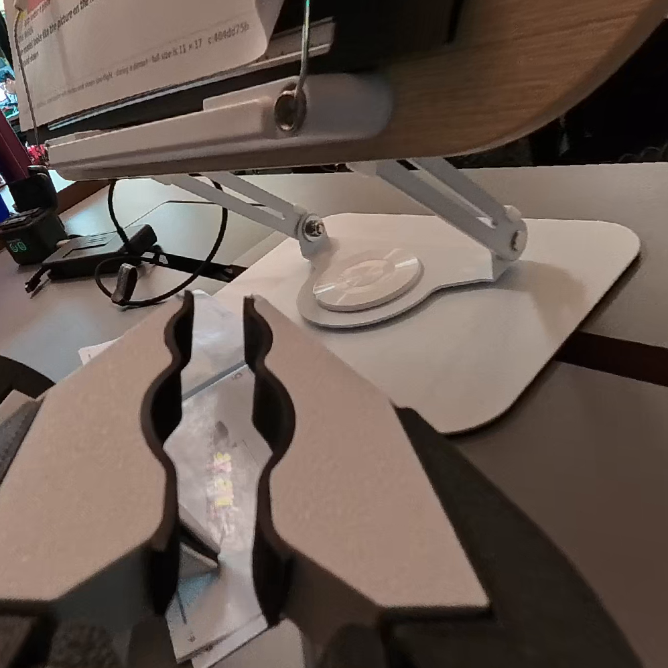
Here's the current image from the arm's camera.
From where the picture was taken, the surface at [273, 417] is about 0.105 meters away.
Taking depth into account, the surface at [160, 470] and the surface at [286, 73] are 0.125 meters apart.
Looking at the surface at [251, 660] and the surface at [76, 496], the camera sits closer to the surface at [76, 496].
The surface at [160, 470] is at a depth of 0.077 meters.
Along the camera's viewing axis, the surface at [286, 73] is 0.156 meters out.
